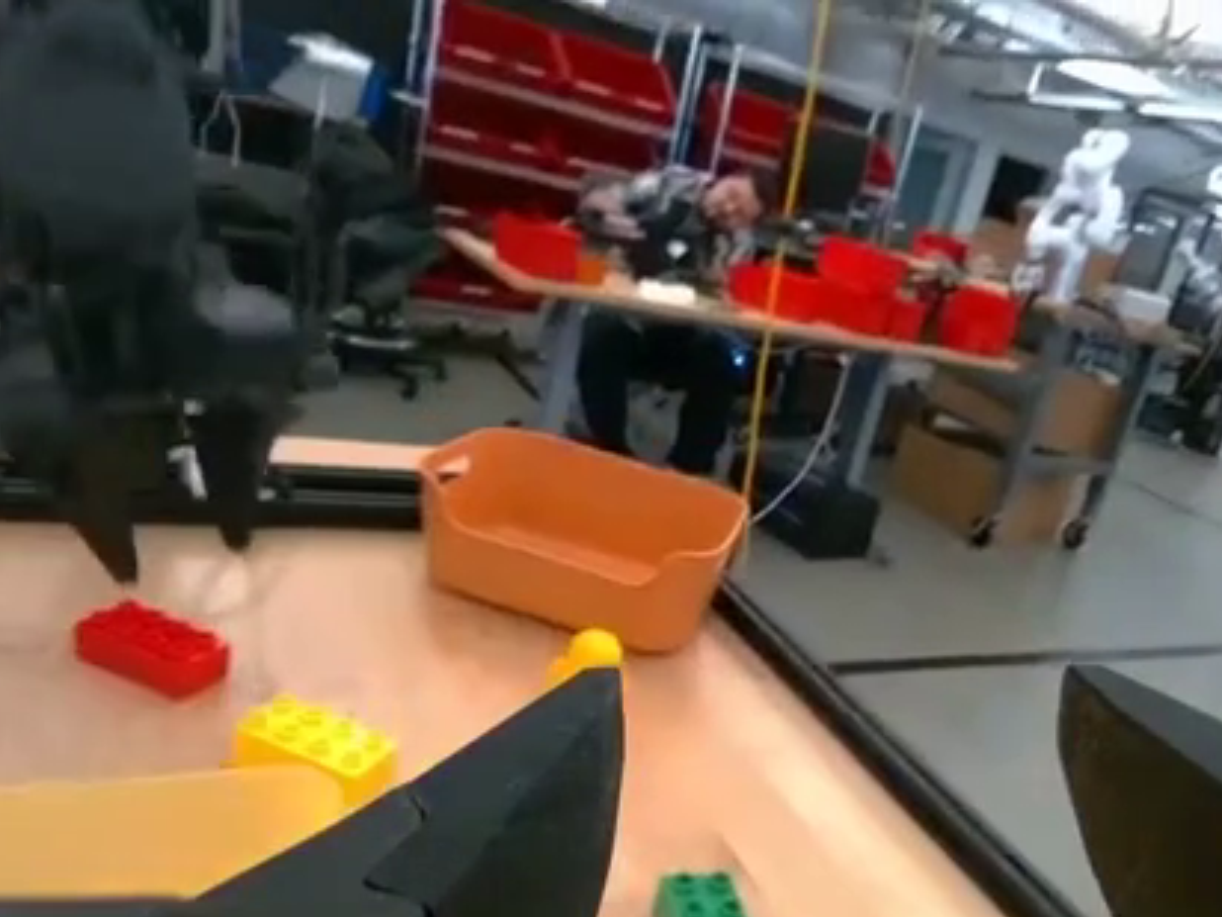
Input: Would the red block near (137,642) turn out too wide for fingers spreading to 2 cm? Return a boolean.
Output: true
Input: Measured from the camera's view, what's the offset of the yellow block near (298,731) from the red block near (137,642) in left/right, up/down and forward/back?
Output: 9.3 cm right, then 3.4 cm down, then 3.6 cm back
